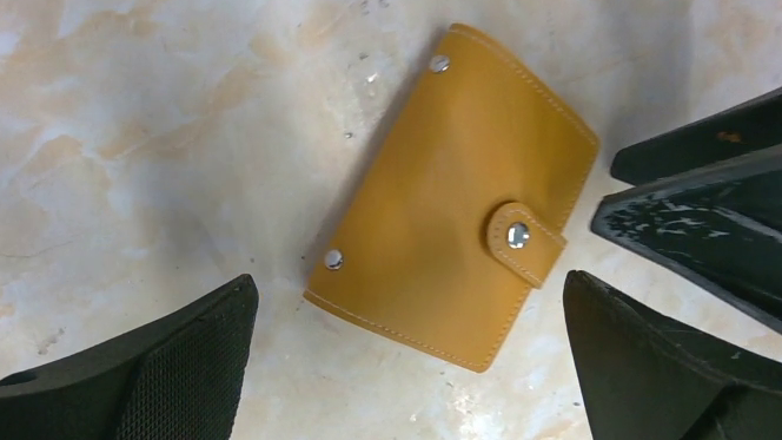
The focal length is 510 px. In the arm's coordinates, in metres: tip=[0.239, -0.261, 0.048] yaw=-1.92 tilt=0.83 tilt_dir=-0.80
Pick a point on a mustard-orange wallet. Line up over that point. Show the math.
Mustard-orange wallet: pixel (448, 242)
Going straight down, the gripper lands at: (383, 267)
Error right in the image ≈ 0.023 m
Error up in the image ≈ 0.007 m
Image right, in the arm's axes = (cos(yaw), sin(yaw)) = (cos(-1.92), sin(-1.92)) = (-0.342, -0.940)
Image up, in the arm's axes = (-sin(yaw), cos(yaw)) = (0.940, -0.342)
Move = error right × image right + error up × image up = 0.023 × (-0.342, -0.940) + 0.007 × (0.940, -0.342) = (-0.001, -0.024) m
New position = tip + move = (0.239, -0.261) + (-0.001, -0.024) = (0.238, -0.285) m
Length of the move = √((-0.001)² + (-0.024)²) = 0.024 m
Lined up before the move (within 0.02 m)? 0.024 ≥ 0.02, so no
